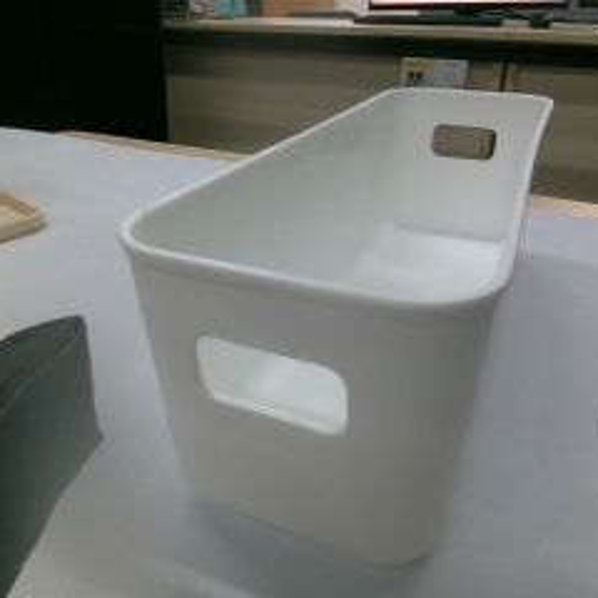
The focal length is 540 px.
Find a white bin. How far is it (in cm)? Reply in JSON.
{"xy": [325, 262], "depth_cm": 29.2}
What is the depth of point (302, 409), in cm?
22.6
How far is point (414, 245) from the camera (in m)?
0.365
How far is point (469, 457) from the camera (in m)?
0.206
